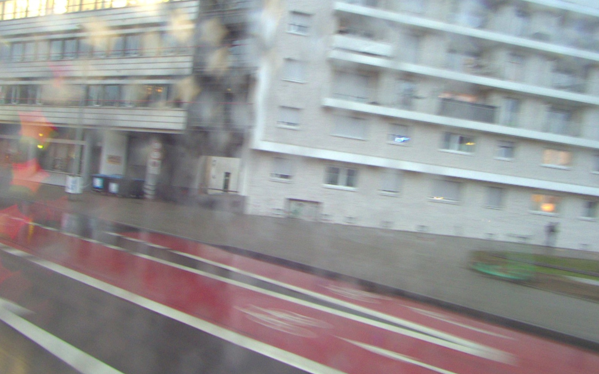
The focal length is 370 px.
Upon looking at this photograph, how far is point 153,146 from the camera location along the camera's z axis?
77.8 ft

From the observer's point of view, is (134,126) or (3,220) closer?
(3,220)

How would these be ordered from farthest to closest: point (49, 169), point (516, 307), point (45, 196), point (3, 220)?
point (49, 169), point (45, 196), point (3, 220), point (516, 307)

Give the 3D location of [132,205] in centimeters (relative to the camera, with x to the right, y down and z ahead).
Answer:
(-894, 96, 1936)

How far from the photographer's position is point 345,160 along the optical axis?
75.4ft

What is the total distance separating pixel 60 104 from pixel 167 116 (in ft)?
31.8

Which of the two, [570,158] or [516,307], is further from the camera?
[570,158]

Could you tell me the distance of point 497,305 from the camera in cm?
681

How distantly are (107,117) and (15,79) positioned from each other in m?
10.9

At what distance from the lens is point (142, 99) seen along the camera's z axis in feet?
76.5

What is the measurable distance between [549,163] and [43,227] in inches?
1144

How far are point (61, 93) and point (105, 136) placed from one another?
14.1 feet

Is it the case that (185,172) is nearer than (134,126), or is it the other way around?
(134,126)

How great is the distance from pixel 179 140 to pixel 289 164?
8.64 meters

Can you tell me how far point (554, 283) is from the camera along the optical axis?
31.7ft

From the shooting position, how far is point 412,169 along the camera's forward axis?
78.0 feet

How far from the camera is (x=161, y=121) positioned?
23.5m

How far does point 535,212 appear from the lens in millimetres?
26190

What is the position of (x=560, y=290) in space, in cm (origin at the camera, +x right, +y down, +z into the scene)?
(606, 234, 875)

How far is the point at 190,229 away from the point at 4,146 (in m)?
27.5

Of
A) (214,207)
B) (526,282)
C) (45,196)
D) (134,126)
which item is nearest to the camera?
(526,282)

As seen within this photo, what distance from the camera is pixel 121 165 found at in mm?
27431

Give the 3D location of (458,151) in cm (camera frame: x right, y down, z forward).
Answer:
(1038, -217, 2468)
